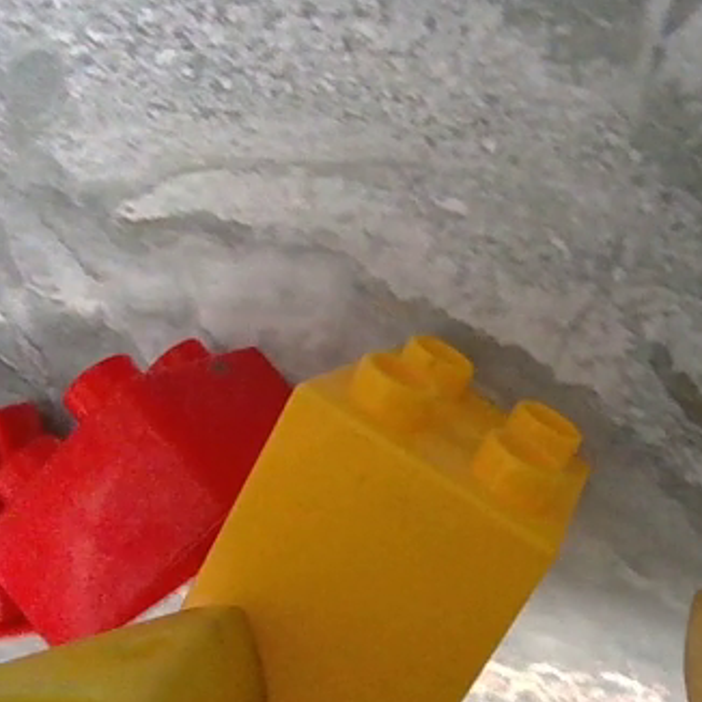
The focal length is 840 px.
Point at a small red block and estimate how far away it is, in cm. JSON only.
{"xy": [115, 513], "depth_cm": 9.8}
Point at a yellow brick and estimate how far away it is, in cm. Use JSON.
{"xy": [401, 513], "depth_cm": 8.5}
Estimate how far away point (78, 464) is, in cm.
9.9
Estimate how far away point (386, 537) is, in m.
0.086
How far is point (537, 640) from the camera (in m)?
0.117
